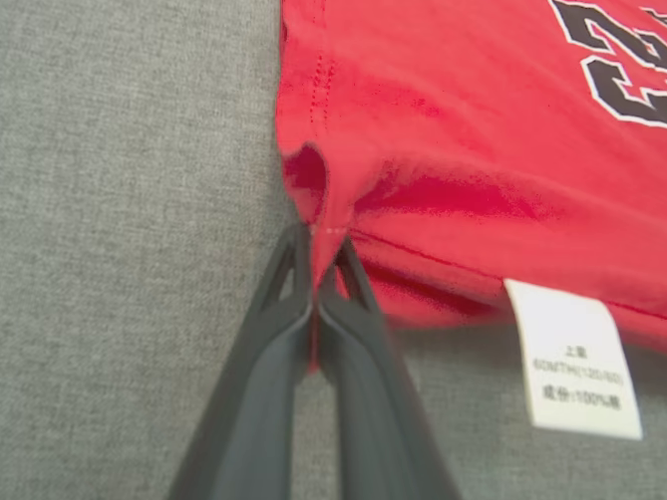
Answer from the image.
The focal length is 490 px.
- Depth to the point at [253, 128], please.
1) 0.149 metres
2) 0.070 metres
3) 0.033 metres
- 1) 0.149 metres
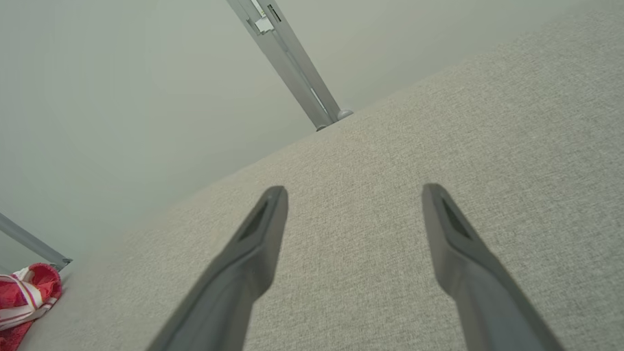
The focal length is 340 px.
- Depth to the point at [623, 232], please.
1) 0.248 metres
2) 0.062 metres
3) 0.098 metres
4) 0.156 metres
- 4) 0.156 metres
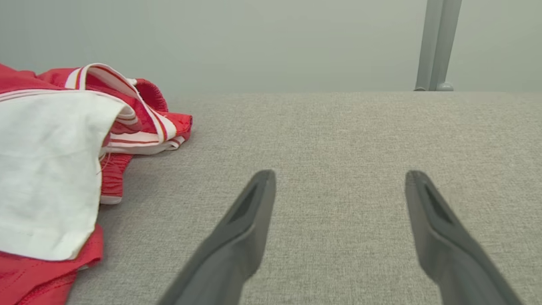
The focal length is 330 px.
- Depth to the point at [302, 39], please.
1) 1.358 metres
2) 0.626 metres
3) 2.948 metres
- 2) 0.626 metres
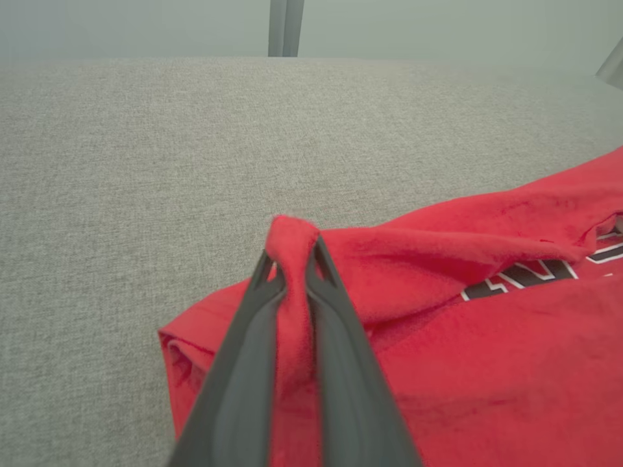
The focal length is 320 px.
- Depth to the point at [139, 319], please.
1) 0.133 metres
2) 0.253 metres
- 1) 0.133 metres
